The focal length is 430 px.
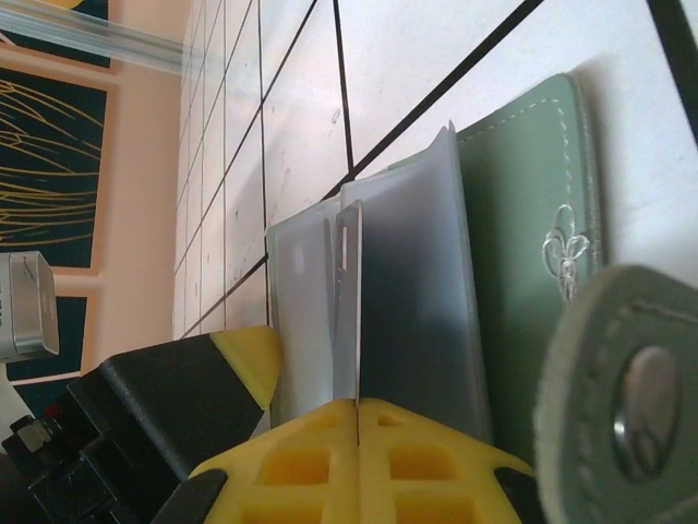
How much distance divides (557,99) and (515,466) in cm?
6.6

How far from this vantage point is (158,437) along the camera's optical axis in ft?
0.452

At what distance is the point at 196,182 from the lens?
0.478 metres

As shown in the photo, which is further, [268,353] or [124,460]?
[268,353]

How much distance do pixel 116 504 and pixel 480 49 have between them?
16.9cm

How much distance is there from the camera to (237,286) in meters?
0.293

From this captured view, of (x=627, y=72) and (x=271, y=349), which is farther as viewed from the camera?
(x=271, y=349)

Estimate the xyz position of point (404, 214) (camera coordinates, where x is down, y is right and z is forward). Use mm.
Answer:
(-13, 14, 106)

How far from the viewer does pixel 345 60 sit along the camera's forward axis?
0.547 feet

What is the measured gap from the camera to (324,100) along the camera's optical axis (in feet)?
0.598

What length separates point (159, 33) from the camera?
742 millimetres

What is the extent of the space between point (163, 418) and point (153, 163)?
0.661 metres

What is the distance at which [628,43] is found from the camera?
0.071 m

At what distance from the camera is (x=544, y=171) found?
8.4cm

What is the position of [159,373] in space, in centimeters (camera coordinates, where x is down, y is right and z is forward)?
(3.6, -6.3, 14.4)

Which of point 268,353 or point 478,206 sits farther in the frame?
point 268,353

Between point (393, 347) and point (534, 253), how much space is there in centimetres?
4.2
